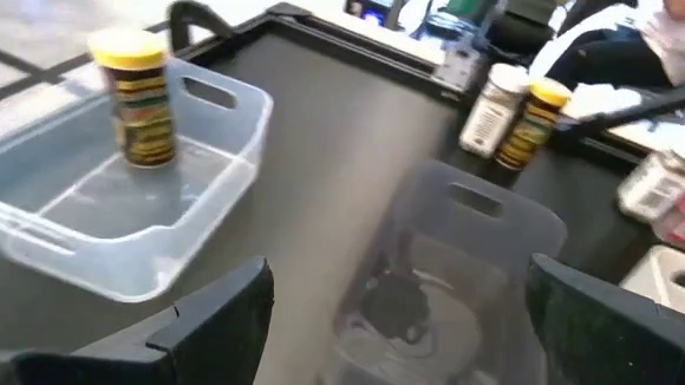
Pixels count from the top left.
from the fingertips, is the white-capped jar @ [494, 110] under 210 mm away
no
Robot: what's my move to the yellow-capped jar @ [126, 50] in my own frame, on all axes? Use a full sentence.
I can touch the yellow-capped jar @ [126, 50] with my fingertips by moving 182 mm left, 71 mm up and 202 mm forward.
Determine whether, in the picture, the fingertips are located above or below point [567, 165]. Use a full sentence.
In the picture, the fingertips are below point [567, 165].
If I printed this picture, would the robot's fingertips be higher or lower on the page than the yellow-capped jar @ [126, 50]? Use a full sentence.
The robot's fingertips are lower in the picture.
